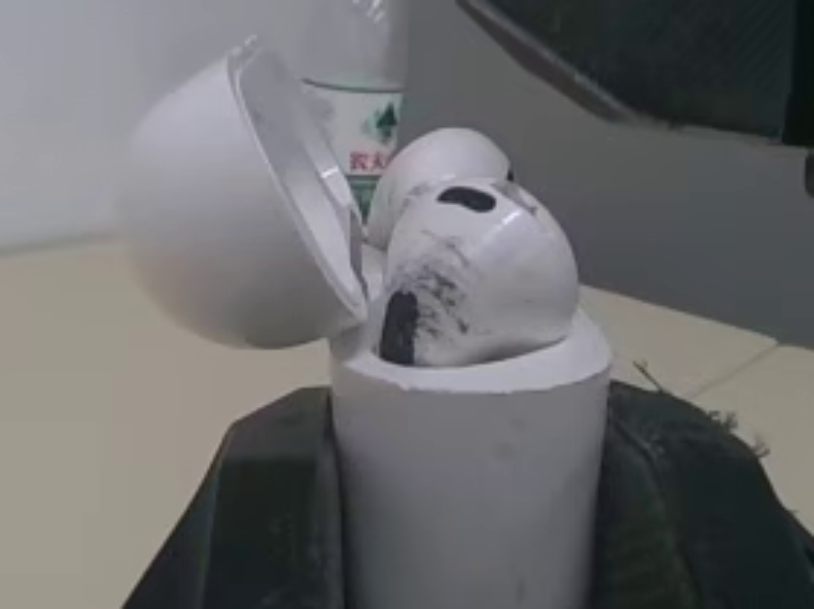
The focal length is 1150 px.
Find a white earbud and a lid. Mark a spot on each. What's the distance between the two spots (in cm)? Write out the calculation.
White earbud: at (456, 152), depth ≈ 8.7 cm
Lid: at (240, 222), depth ≈ 7.4 cm
Offset in the image plane ≈ 1.6 cm
Depth offset = 8.7 - 7.4 = 1.3 cm
Distance = sqrt(offset in the image plane^2 + depth offset^2) = sqrt(1.6^2 + 1.3^2) = 2.1 cm
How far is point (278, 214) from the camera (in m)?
0.074
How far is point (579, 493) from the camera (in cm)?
8.0
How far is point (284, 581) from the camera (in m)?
0.069
